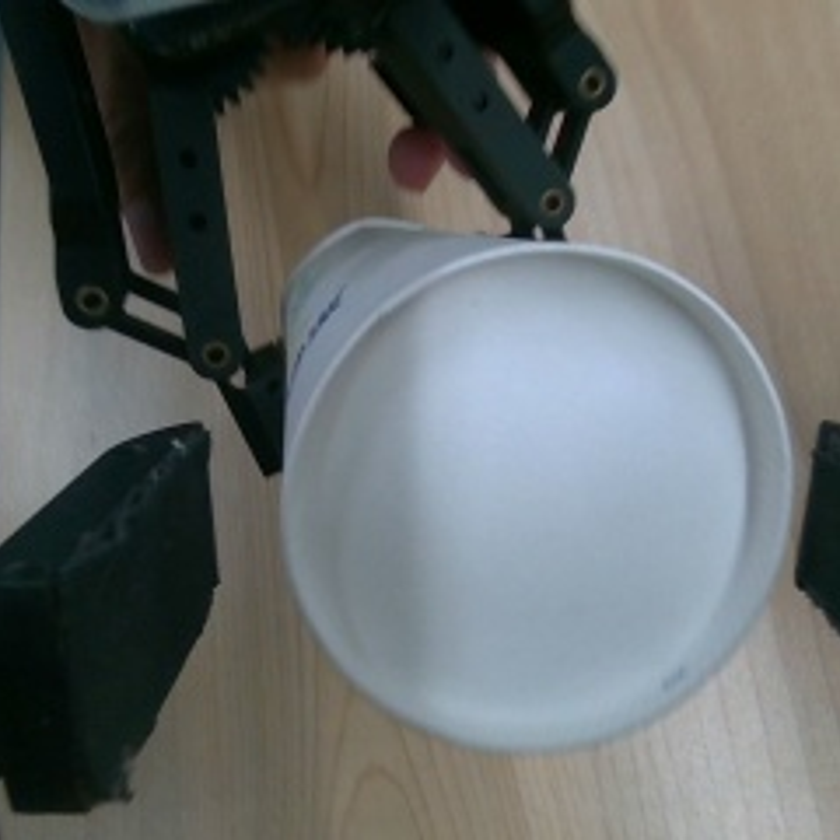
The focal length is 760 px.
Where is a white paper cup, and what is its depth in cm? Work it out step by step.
Position in the image: (537, 484)
Edges: (533, 747), (543, 246)
Size in the image = √((543 - 533)² + (747 - 246)²) = 501 px
Physical size ≈ 6.7 cm
Distance from the camera = focal length · physical size / size in the image = 760 · 6.7 / 501 = 10.2 cm
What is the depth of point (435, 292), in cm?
8.9
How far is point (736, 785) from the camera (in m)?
0.20
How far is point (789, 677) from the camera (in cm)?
20.1
